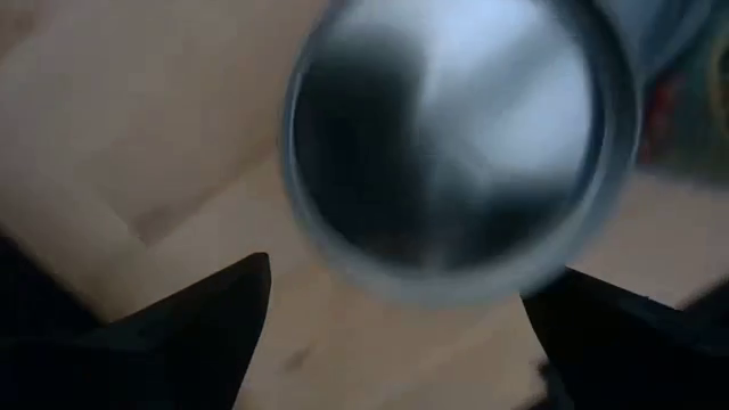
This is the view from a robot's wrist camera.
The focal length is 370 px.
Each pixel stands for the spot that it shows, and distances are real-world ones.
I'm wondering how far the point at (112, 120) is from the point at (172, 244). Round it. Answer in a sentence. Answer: That's roughly 6 cm.
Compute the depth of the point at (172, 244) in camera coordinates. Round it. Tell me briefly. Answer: Approximately 18 cm.
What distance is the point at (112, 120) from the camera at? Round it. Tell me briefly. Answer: Somewhere near 16 cm.
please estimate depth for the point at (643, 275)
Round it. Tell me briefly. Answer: 20 cm.
